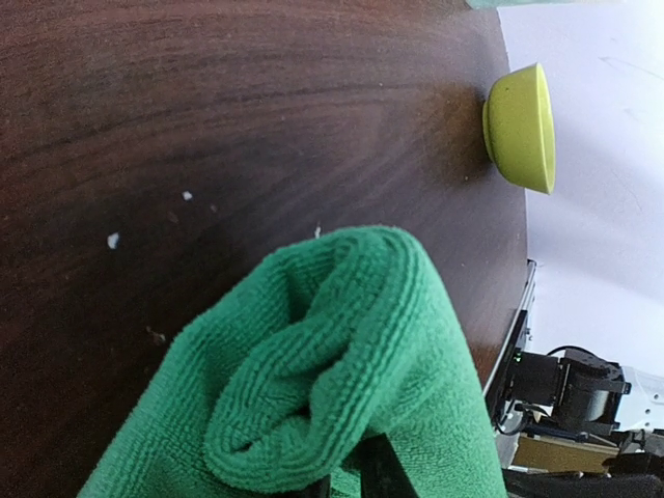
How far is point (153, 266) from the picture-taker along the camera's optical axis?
0.074 metres

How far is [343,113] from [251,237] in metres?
0.060

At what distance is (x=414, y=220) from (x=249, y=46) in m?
0.113

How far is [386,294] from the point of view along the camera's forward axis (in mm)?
63

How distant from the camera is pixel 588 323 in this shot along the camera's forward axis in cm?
51.8

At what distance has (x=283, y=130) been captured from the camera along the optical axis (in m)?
0.101

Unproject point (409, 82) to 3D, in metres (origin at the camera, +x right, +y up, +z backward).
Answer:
(0.035, 0.089, -0.158)

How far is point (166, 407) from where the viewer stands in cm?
6.0

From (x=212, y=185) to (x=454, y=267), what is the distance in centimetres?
17.3

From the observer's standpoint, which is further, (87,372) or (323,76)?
(323,76)

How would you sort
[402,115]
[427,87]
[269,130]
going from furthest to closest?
1. [427,87]
2. [402,115]
3. [269,130]

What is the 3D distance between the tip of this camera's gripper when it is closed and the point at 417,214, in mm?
115

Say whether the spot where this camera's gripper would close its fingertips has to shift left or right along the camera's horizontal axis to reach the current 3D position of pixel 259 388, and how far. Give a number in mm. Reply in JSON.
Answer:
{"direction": "left", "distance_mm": 17}

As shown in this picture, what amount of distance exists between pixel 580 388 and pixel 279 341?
14.91 inches

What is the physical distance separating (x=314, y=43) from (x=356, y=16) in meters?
0.034

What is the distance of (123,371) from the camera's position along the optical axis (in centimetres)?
6.8

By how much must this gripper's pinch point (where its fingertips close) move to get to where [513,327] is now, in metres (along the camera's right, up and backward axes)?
(0.228, -0.037, -0.326)

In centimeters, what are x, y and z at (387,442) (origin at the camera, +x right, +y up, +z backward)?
(1.1, -4.2, -7.2)

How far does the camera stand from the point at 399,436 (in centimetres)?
7.2

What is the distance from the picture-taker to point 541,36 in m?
0.344

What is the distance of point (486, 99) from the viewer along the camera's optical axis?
264 millimetres

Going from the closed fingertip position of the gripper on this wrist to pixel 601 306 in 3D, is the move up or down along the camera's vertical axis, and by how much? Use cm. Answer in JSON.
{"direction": "down", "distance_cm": 2.9}

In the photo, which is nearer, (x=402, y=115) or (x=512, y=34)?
(x=402, y=115)

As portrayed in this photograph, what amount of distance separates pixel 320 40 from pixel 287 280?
0.089m

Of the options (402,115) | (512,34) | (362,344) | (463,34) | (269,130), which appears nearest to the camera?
(362,344)

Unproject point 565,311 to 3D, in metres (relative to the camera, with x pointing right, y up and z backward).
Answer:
(0.406, -0.094, -0.535)
